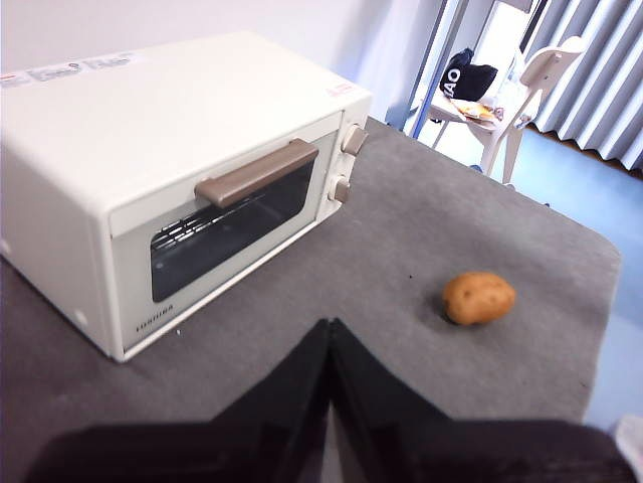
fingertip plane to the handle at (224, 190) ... 9.9 in
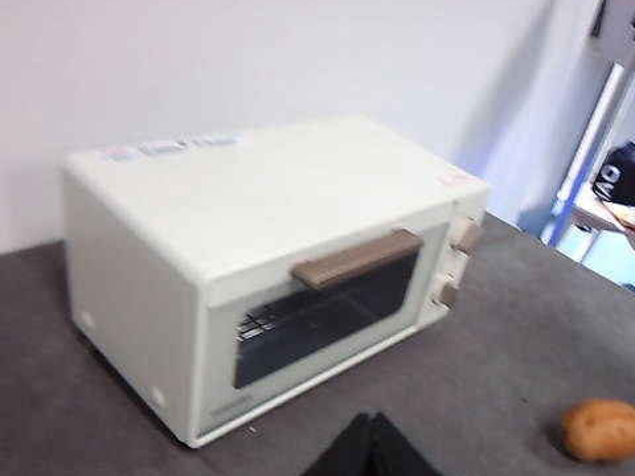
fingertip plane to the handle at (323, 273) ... 13.2 in
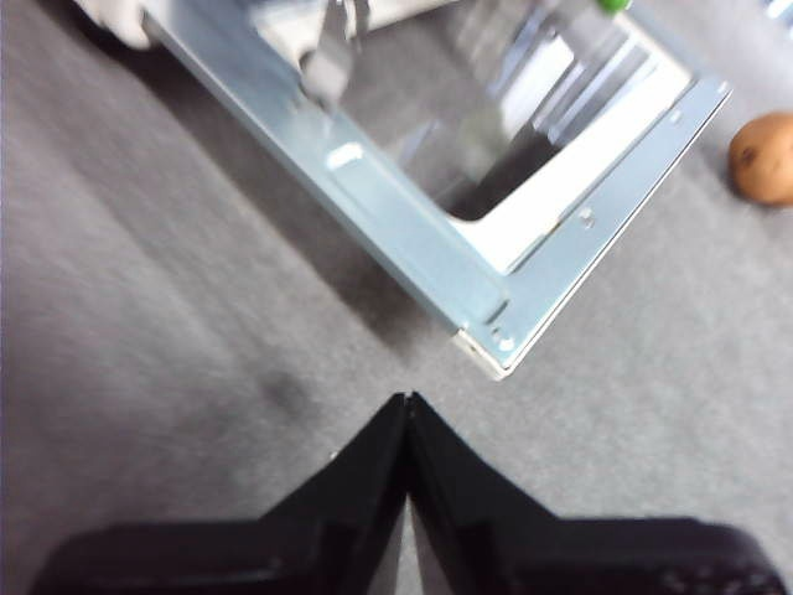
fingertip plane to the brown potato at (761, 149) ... 10.6 in
